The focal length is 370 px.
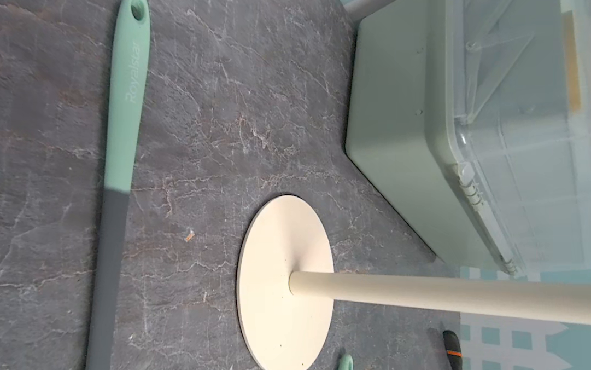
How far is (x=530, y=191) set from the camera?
42.2 cm

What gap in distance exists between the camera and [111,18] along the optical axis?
19.7 cm

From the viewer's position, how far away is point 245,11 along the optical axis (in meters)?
0.305

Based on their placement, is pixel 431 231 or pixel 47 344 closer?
pixel 47 344

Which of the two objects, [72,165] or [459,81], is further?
[459,81]

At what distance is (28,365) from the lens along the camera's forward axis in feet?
0.466

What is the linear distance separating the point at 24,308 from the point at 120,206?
0.204ft

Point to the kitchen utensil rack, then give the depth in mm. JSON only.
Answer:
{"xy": [282, 284], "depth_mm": 303}

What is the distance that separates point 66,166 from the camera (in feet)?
0.546

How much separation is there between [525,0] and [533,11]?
15mm

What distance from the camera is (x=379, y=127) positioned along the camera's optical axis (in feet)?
1.328

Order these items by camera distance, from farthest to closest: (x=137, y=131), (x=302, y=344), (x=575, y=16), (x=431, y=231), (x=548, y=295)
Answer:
(x=431, y=231) > (x=575, y=16) > (x=302, y=344) > (x=548, y=295) > (x=137, y=131)

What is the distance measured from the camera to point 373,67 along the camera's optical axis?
44.5 cm

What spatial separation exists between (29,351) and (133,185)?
9.2cm

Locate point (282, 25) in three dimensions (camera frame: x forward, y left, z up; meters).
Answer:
(0.352, 0.015, 0.139)

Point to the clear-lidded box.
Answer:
(434,130)

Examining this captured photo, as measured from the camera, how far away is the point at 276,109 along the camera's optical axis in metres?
0.329

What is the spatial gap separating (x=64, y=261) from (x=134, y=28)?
0.125 m

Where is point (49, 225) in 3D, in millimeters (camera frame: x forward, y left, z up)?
(156, 118, -18)
